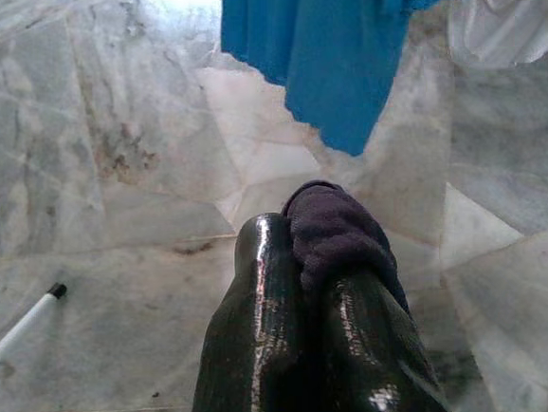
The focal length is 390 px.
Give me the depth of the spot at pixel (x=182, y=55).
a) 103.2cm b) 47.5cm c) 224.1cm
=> a
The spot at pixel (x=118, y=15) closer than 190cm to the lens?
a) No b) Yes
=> b
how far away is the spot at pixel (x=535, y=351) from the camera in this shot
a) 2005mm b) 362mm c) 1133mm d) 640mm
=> d
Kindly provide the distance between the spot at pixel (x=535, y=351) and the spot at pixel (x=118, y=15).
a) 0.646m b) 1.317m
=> b
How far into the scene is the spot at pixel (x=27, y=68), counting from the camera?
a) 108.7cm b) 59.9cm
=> a
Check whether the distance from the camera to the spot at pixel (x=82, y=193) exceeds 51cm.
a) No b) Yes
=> b
